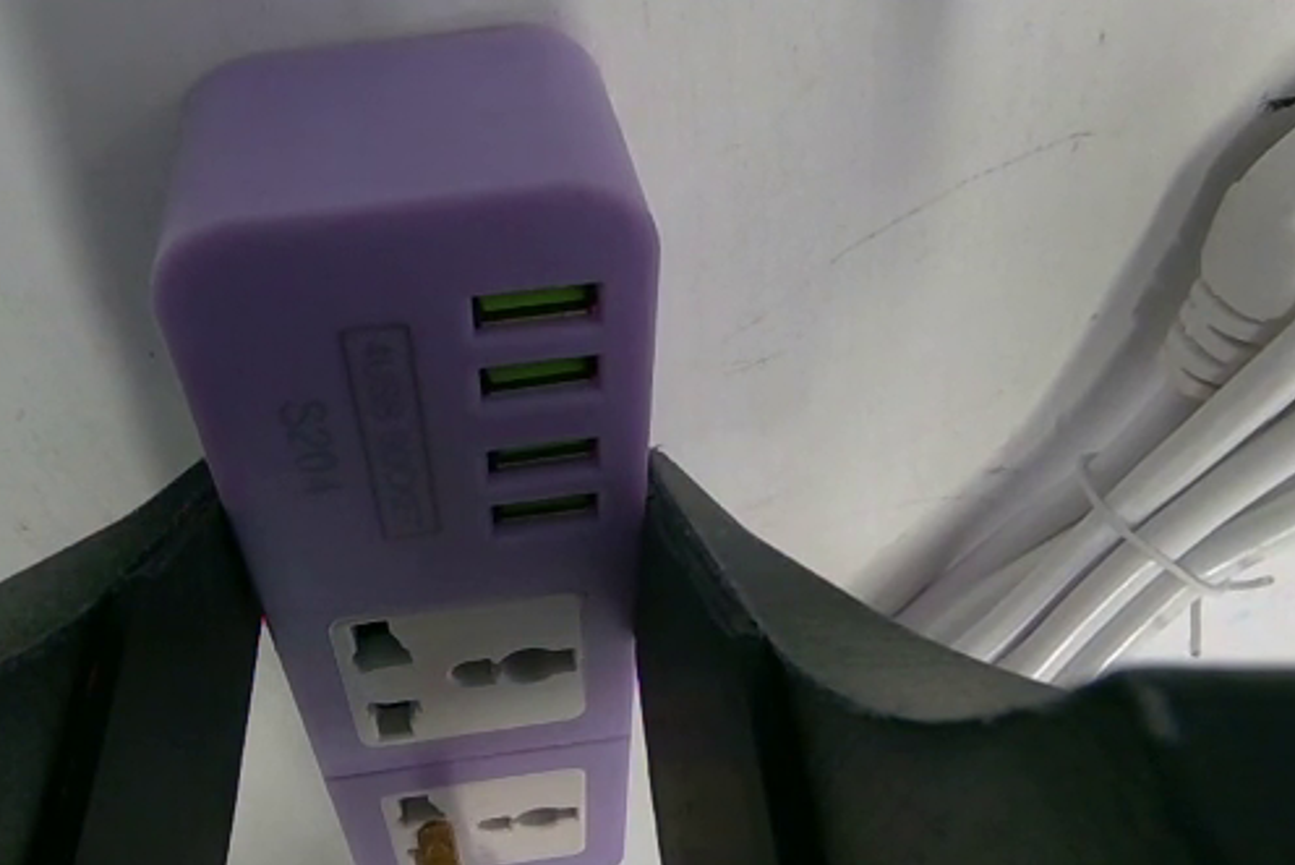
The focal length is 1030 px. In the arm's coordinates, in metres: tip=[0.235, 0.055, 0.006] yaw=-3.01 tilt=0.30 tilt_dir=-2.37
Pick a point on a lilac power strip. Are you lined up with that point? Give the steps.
Lilac power strip: at (405, 273)
Going straight down, the gripper lands at: (456, 465)
Error right in the picture ≈ -0.009 m
Error up in the picture ≈ 0.056 m
Picture right, in the arm's axes = (cos(yaw), sin(yaw)) = (cos(-3.01), sin(-3.01)) = (-0.991, -0.131)
Picture up, in the arm's axes = (-sin(yaw), cos(yaw)) = (0.131, -0.991)
Move = error right × picture right + error up × picture up = -0.009 × (-0.991, -0.131) + 0.056 × (0.131, -0.991) = (0.016, -0.054) m
New position = tip + move = (0.235, 0.055) + (0.016, -0.054) = (0.251, 0.001) m
Length of the move = √(0.016² + (-0.054)²) = 0.056 m
Lined up (within 0.02 m)? 0.056 ≥ 0.02, so no
